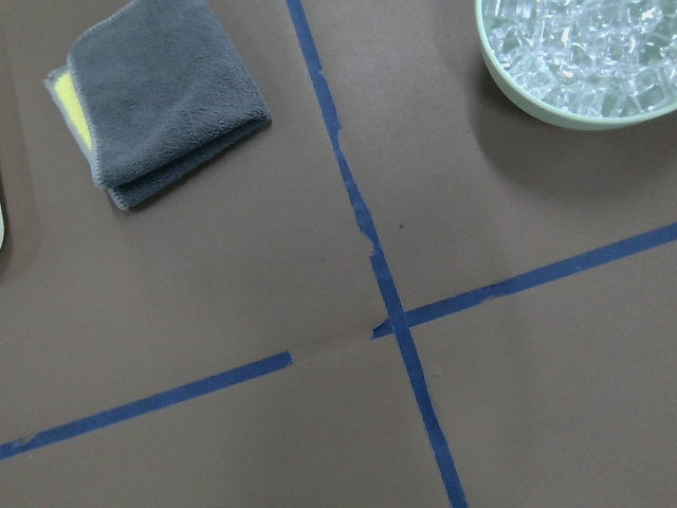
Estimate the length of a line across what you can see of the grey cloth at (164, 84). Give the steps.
True size ≈ 12.8 cm
Edge pixels: (76, 140), (231, 42)
Size in pixels = √((231 - 76)² + (140 - 42)²) = 183 px
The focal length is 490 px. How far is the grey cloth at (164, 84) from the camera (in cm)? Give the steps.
Distance = focal length × true size / size in pixels = 490 × 12.8 / 183 = 34.3 cm
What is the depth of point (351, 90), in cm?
32.8
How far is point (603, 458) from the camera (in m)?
0.28
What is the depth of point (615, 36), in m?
0.28
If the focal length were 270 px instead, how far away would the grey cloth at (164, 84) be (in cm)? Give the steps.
Distance = focal length × true size / size in pixels = 270 × 12.8 / 183 = 18.9 cm
